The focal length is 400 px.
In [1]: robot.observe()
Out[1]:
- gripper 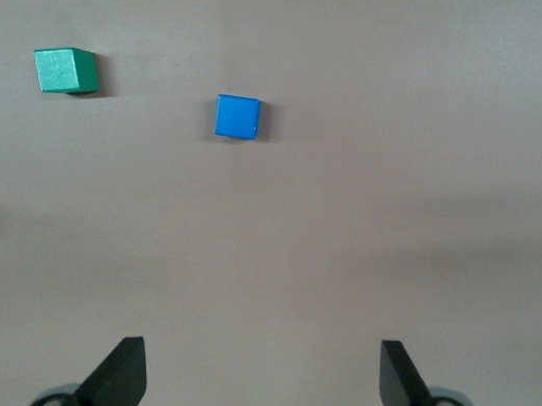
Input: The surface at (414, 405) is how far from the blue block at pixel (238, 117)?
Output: Looks like 43.2 cm.
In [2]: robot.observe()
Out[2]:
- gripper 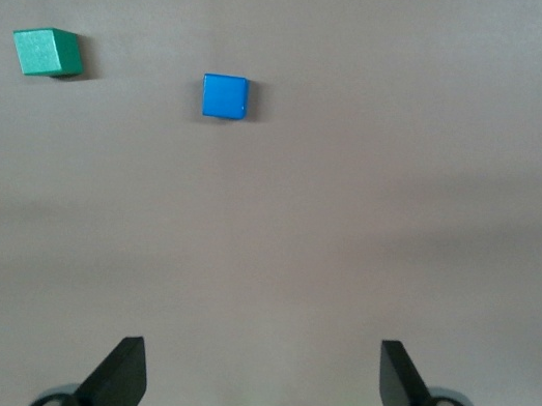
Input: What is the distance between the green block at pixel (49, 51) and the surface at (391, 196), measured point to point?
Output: I'd say 46.8 cm.
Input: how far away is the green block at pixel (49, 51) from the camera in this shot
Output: The depth is 50.1 cm.
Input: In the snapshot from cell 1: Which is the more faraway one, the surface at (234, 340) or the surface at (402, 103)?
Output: the surface at (234, 340)
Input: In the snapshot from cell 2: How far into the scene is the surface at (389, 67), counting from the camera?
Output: Maybe 50.0 cm.
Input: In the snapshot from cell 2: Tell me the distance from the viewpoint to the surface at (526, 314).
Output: The depth is 55.7 cm.
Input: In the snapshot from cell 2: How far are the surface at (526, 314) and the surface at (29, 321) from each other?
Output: roughly 73.7 cm
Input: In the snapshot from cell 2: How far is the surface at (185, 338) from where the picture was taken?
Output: The surface at (185, 338) sits about 60.8 cm away.
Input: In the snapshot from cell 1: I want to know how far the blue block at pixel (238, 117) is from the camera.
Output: It's 50.2 cm away.
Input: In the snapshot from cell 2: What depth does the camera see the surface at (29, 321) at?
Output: It's about 62.2 cm away.
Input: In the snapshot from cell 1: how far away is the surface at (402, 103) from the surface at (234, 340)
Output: Somewhere around 41.1 cm.
